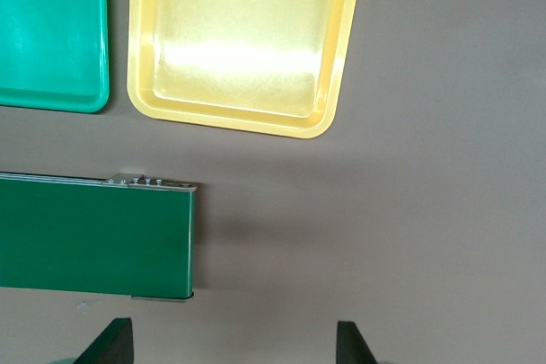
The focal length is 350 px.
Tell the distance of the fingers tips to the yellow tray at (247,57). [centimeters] The yellow tray at (247,57) is 38 cm away.
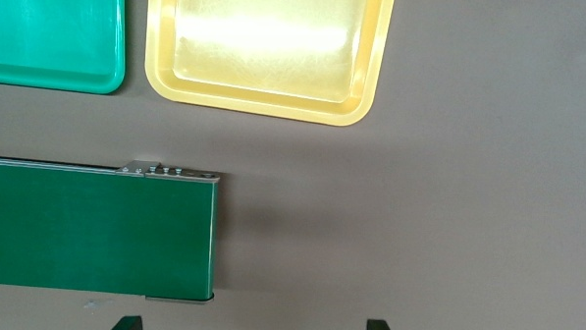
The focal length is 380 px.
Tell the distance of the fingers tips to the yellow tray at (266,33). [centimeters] The yellow tray at (266,33) is 37 cm away.
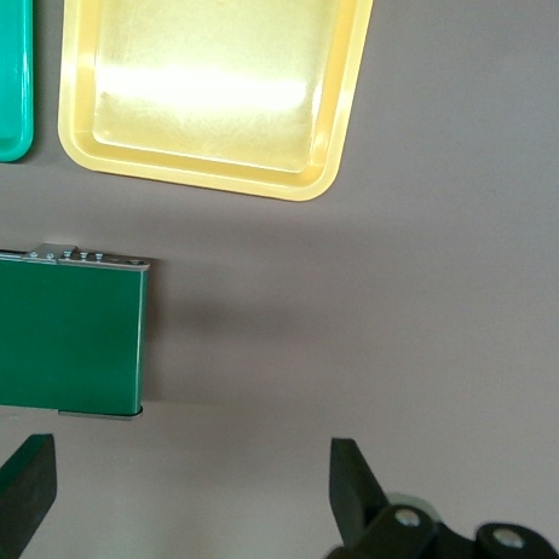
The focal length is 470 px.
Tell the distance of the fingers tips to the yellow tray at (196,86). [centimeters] The yellow tray at (196,86) is 38 cm away.
